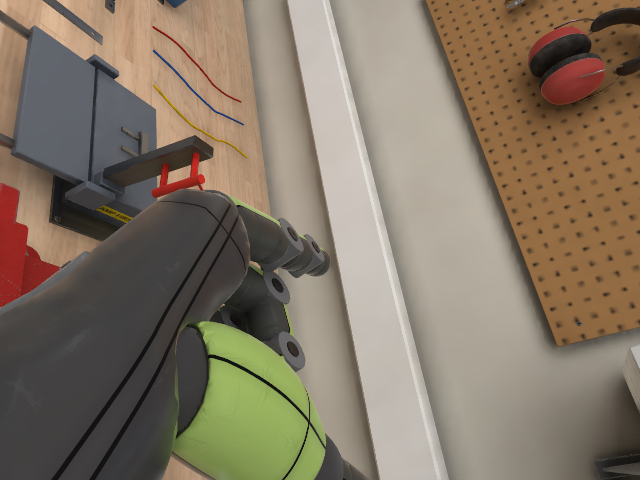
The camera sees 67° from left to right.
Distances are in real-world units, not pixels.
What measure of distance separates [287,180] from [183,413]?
1.054m

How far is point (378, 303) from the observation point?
0.864 metres

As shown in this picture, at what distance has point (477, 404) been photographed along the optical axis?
30.62 inches

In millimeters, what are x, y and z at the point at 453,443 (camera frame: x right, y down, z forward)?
(216, 329, 777)

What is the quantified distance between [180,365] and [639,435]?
0.780 metres

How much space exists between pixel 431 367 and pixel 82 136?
645 mm

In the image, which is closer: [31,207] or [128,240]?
[128,240]

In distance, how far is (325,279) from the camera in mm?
993

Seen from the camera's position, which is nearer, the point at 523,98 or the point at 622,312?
the point at 622,312

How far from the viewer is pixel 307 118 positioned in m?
1.163

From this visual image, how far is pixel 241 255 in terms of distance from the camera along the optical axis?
0.128m

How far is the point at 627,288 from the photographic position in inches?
27.84

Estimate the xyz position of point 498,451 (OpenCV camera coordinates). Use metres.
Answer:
(0.275, 0.326, 0.742)

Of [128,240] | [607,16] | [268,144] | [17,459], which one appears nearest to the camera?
[17,459]

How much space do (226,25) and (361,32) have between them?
0.369m

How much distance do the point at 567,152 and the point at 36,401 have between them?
0.890 metres

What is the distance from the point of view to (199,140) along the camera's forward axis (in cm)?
52.9

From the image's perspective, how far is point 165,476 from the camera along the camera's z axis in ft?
1.996

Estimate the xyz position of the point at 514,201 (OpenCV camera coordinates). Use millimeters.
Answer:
(335, -66, 829)

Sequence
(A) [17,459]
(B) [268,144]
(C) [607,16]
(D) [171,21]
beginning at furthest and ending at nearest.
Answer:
(B) [268,144]
(D) [171,21]
(C) [607,16]
(A) [17,459]

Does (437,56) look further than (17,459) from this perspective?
Yes

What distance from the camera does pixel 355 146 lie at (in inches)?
39.45

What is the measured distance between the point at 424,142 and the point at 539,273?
0.357 m
